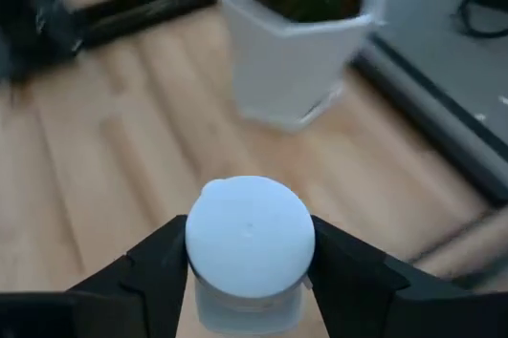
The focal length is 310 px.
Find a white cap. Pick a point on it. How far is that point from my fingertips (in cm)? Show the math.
Where the fingertips would meet: at (249, 226), depth ~ 10.9 cm
White cap: at (251, 234), depth ~ 9.1 cm
Ahead = object depth - fingertip depth = 9.1 - 10.9 = -1.8 cm
Right of the fingertips ~ -0.1 cm
Down from the fingertips ~ -0.1 cm
Total distance = sqrt(ahead**2 + right**2 + down**2) = sqrt((-1.8)**2 + (-0.1)**2 + (-0.1)**2) = 1.8 cm
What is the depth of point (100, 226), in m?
0.32
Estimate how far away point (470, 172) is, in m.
0.32
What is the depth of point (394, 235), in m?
0.30
